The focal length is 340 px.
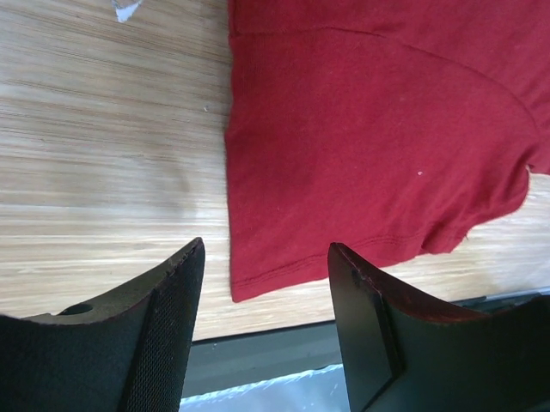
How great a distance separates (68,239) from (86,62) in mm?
80

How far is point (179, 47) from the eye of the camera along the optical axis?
0.339ft

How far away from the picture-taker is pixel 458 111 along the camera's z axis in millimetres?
162

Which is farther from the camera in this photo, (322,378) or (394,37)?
(322,378)

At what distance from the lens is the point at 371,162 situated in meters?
0.169

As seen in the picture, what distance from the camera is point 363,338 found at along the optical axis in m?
0.096

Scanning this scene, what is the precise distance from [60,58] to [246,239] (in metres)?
0.114

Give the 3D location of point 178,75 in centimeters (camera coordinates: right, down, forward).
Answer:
(-3.2, -4.3, 10.9)

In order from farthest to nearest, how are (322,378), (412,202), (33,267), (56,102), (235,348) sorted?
(322,378), (235,348), (412,202), (33,267), (56,102)

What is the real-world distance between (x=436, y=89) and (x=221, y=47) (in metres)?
0.097

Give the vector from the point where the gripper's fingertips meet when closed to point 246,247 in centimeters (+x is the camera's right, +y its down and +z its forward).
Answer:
(-1.3, 0.4, 3.6)

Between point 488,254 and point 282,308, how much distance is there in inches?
8.28

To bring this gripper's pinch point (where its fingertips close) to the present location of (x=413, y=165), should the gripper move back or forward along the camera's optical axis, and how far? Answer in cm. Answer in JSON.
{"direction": "forward", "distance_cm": 3.2}

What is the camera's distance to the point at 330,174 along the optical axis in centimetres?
16.6

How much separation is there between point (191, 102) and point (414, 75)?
0.092 metres

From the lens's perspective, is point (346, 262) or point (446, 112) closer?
point (346, 262)

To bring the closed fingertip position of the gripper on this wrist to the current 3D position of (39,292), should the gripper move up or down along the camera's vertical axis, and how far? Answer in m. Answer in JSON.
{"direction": "down", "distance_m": 0.022}

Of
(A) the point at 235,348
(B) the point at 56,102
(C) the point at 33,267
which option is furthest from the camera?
(A) the point at 235,348

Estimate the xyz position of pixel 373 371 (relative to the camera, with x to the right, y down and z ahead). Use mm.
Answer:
(26, 43, 88)

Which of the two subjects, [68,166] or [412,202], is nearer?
[68,166]

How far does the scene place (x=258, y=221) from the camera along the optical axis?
0.173 m

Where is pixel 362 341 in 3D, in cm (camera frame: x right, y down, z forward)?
(2.5, 3.8, 9.7)

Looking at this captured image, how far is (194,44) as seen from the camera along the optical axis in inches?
4.09

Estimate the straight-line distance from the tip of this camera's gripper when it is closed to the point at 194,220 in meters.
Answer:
0.039

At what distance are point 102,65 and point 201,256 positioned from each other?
83mm

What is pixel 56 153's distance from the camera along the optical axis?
115 mm

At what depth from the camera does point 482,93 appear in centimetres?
15.8
